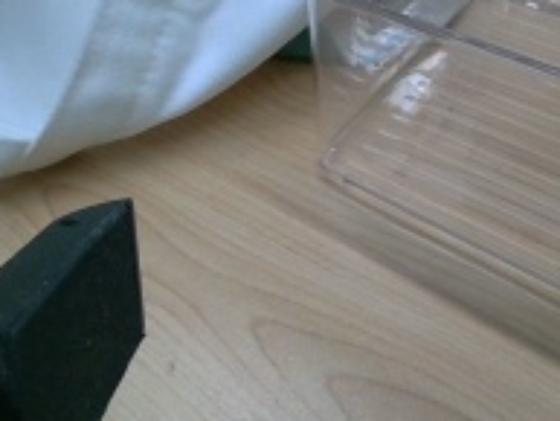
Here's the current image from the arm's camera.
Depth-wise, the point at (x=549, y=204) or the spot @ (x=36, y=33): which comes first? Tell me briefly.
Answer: It's the point at (x=549, y=204).
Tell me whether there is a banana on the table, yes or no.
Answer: No, there is no banana in view.
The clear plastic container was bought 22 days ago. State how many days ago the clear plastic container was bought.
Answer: The clear plastic container was bought 22 days ago.
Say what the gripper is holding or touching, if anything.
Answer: The gripper doesn't appear to be holding or touching anything.
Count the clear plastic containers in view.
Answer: There is one clear plastic container.
